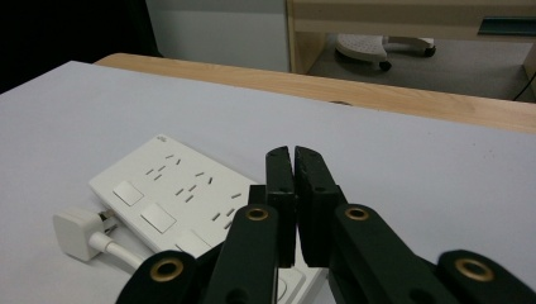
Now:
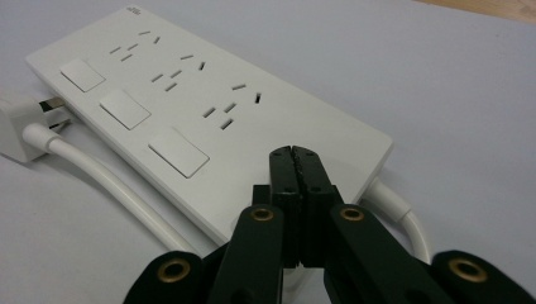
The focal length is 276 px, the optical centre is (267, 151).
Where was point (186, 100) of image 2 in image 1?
[200, 208]
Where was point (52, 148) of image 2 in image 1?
[108, 250]
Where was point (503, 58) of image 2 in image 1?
[434, 151]
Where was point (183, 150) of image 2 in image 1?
[199, 246]
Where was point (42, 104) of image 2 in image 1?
[101, 216]
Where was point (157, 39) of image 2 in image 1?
[178, 161]
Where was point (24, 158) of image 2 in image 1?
[87, 258]
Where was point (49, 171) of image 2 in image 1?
[103, 266]
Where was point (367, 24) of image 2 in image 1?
[332, 131]
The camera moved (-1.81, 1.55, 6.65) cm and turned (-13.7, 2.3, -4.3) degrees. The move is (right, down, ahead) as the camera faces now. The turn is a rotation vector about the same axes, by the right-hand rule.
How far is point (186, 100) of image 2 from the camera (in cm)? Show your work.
In image 1: (200, 208)
Lens distortion: small
Without the rotation = (200, 208) rotated by (13.7, -2.3, 4.3) degrees = (188, 136)
Disparity in y = 136 - 100 = 36 px
Pixels from centre = 136 - 151 = -15 px
Depth = (focal length * move down - pixels from centre * move ahead) / disparity = (276 * 1.55 - (-15) * 6.65) / 36 = (427.8 - (-99.75)) / 36 = 527.55 / 36 = 14.7 cm
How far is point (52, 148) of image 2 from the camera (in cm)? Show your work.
In image 1: (108, 250)
Lens distortion: small
Without the rotation = (108, 250) rotated by (13.7, -2.3, 4.3) degrees = (97, 170)
Disparity in x = 97 - 52 = 45 px
Pixels from centre = 97 - 267 = -170 px
Depth = (focal length * move right - pixels from centre * move ahead) / disparity = (276 * (-1.81) - (-170) * 6.65) / 45 = (-499.56 - (-1130.5)) / 45 = 630.94 / 45 = 14.0 cm
